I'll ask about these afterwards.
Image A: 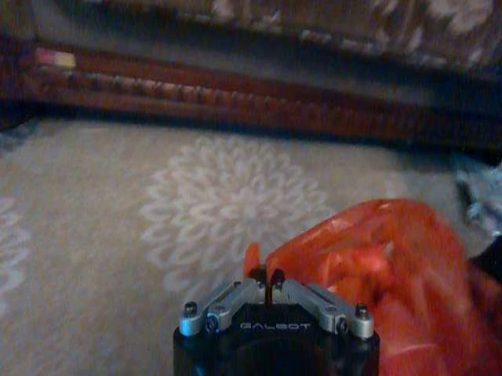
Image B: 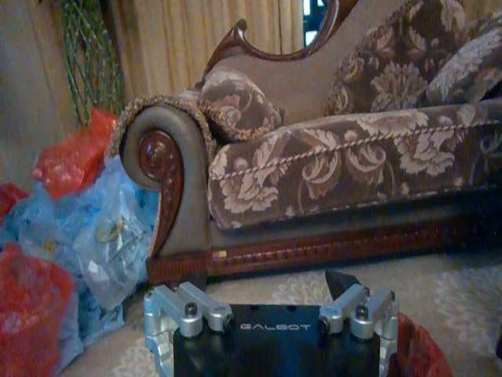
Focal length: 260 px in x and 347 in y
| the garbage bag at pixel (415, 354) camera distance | 47 centimeters. |
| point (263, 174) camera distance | 87 centimeters. |
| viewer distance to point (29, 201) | 117 centimeters. |
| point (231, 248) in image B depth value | 101 centimeters. |
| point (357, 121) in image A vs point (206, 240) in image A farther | Point (357, 121) in image A. |
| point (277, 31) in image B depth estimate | 219 centimeters. |
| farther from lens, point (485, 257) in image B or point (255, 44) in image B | Point (255, 44) in image B. |
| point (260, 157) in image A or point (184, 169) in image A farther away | Point (260, 157) in image A. |
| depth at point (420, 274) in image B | 102 centimeters. |
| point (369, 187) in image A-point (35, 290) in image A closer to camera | Point (35, 290) in image A. |
